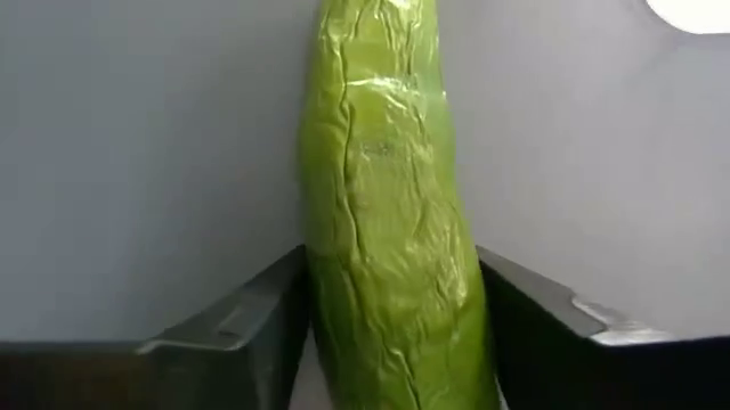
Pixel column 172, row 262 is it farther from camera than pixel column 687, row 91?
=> no
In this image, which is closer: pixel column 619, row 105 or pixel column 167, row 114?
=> pixel column 167, row 114
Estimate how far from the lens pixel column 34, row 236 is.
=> 100 millimetres
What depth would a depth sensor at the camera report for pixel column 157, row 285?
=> 103 millimetres
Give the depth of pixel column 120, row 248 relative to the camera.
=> 103 millimetres
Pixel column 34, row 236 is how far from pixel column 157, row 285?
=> 35 millimetres
